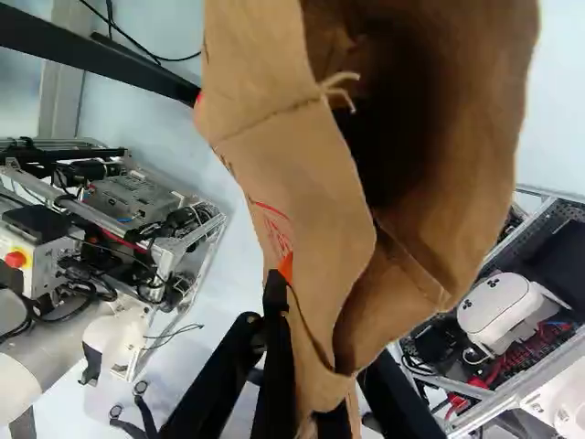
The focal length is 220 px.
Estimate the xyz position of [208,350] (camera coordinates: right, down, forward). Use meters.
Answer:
(-0.487, 0.652, 1.152)

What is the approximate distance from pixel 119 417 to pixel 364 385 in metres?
2.094

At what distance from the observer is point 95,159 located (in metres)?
0.672

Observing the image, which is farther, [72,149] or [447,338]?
[72,149]

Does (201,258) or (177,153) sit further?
(201,258)

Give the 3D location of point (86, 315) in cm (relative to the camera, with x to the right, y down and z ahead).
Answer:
(-44.0, 17.9, 43.8)

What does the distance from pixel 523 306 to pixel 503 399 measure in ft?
0.572

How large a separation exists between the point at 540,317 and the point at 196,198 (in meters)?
0.952

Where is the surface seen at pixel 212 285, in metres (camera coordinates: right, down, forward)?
(-0.405, 0.267, 1.002)

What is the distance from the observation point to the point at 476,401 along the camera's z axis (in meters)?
0.386

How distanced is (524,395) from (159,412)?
1.921 meters

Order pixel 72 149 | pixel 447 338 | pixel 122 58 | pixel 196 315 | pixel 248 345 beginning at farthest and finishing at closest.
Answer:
pixel 196 315 > pixel 72 149 > pixel 447 338 > pixel 122 58 > pixel 248 345

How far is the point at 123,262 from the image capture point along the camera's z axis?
51.2cm

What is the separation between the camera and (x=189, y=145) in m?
0.791

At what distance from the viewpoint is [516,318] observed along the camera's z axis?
0.412m

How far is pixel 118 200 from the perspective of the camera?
0.594 meters

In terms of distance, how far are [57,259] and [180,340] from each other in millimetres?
931

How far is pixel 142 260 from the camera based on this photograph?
0.497 metres

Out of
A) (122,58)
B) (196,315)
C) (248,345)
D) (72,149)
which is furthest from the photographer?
(196,315)

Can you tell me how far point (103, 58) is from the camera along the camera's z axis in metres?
0.381

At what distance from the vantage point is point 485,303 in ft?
1.476

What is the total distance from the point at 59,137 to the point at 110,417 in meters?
1.695

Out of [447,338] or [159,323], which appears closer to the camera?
[447,338]
